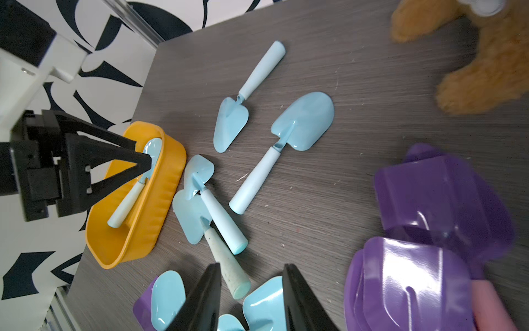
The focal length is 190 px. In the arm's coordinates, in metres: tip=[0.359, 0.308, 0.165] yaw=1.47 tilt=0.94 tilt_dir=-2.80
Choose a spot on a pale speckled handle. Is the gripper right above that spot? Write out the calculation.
Pale speckled handle: at (228, 266)
Where the gripper would land: (321, 255)
Gap right in the picture ≈ -0.107 m
Gap up in the picture ≈ -0.014 m
Picture right, in the arm's axes = (cos(yaw), sin(yaw)) = (cos(1.47), sin(1.47)) = (0.101, 0.995)
Picture up, in the arm's axes = (-sin(yaw), cos(yaw)) = (-0.995, 0.101)
Move = gap right · picture right + gap up · picture up = -0.107 · (0.101, 0.995) + (-0.014) · (-0.995, 0.101) = (0.003, -0.108) m
Goal = tip + move = (0.359, 0.308) + (0.003, -0.108) = (0.362, 0.200) m
Length of the move = √(0.003² + (-0.108)²) = 0.108 m
Lined up (within 0.02 m)? 0.108 ≥ 0.02, so no
